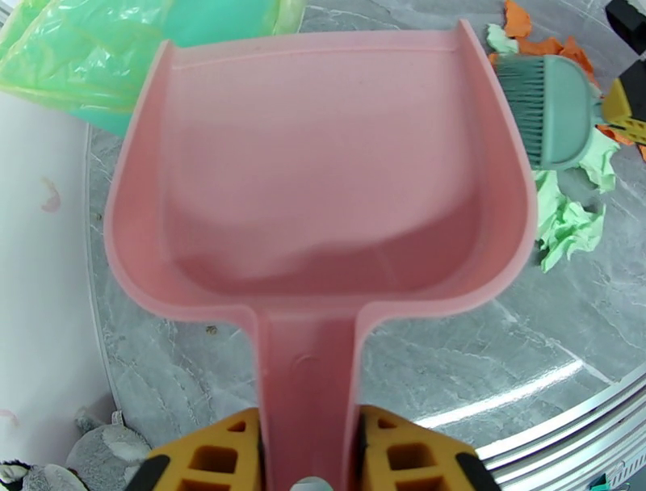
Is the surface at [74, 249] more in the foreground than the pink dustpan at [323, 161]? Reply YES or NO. NO
